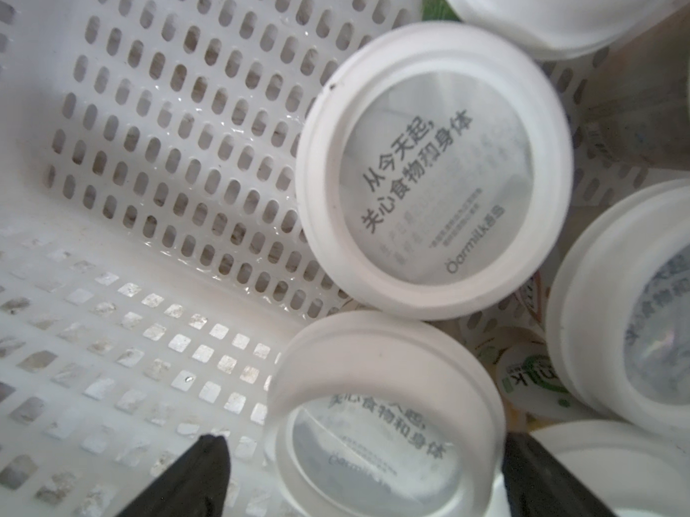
The cup at 382,480 lies roughly 1.2 cm from the fingertips.
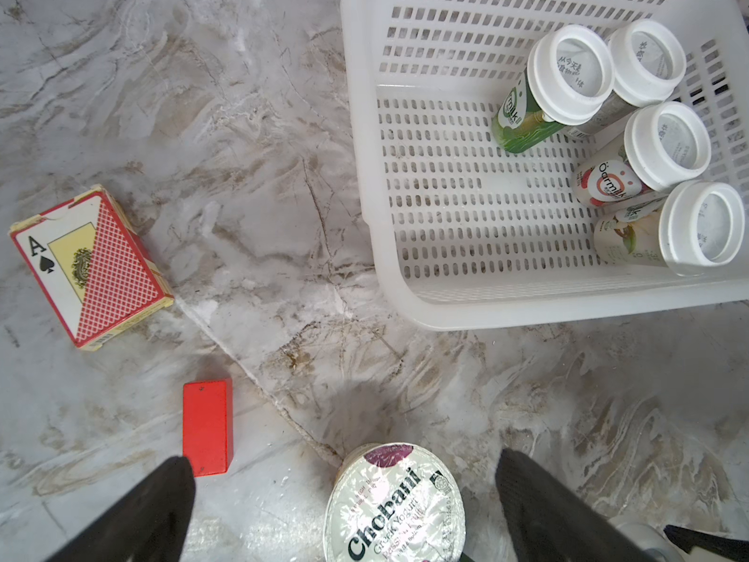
The Chobani tub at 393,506 lies roughly 13.8 cm from the fingertips.
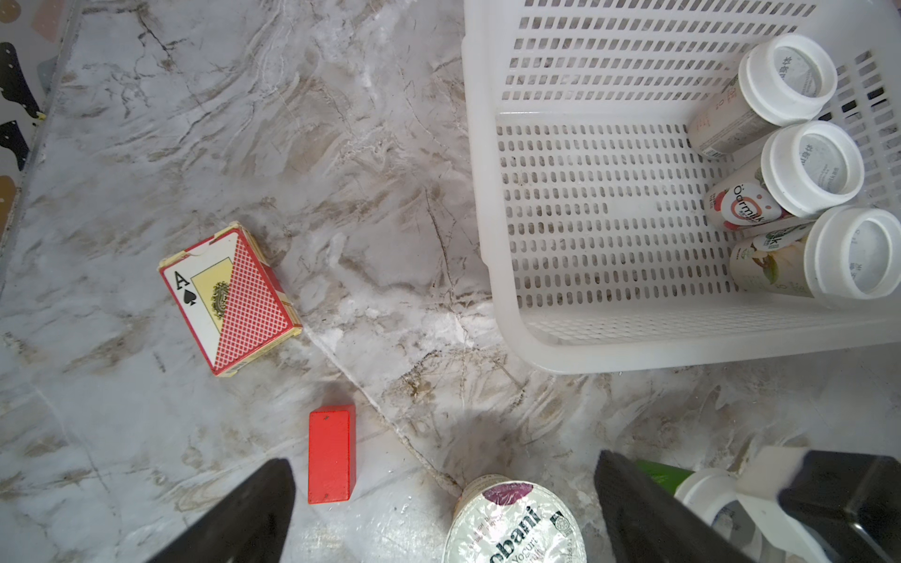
The basket at 484,217 lies roughly 12.7 cm from the fingertips.
